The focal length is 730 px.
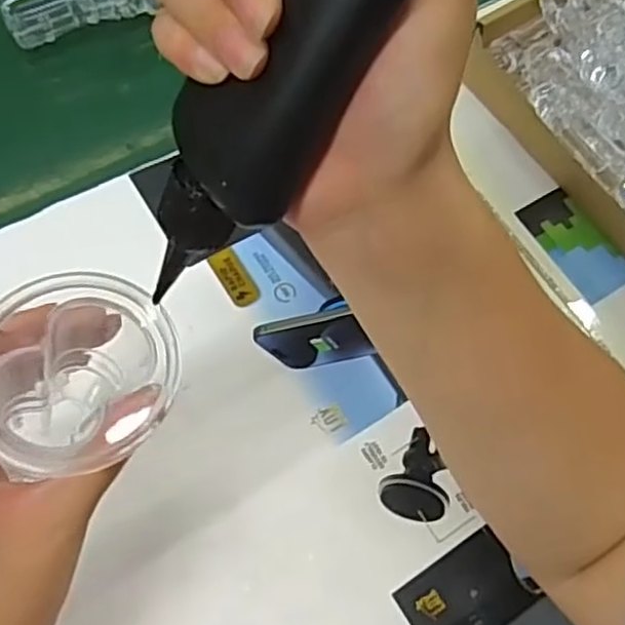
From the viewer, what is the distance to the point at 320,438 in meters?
0.410

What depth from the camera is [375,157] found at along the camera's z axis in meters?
0.196

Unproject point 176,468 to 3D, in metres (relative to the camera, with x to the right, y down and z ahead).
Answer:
(-0.073, 0.083, 0.401)

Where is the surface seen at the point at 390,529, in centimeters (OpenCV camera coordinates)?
(4.2, 11.4, 39.2)

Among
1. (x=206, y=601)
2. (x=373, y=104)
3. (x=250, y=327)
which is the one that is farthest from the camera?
(x=250, y=327)

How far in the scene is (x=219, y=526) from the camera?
15.50 inches

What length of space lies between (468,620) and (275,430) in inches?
5.46

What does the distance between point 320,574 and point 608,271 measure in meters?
0.252

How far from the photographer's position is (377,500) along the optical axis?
39.8 centimetres

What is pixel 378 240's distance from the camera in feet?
0.728

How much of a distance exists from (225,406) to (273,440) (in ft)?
0.109

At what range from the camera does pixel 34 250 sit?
0.457 meters

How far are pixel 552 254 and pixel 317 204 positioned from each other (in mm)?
287

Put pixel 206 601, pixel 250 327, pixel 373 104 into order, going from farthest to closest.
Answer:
1. pixel 250 327
2. pixel 206 601
3. pixel 373 104

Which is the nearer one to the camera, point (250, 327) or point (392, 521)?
point (392, 521)

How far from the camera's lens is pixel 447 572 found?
0.385 metres

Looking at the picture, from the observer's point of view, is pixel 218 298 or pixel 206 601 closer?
pixel 206 601

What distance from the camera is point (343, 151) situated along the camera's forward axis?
0.656ft

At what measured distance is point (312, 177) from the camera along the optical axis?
0.687ft

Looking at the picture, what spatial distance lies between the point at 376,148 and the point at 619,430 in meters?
0.172

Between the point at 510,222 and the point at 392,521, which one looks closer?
the point at 392,521

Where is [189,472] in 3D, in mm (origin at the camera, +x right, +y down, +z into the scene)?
(-66, 86, 401)

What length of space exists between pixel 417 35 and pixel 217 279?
28.3cm
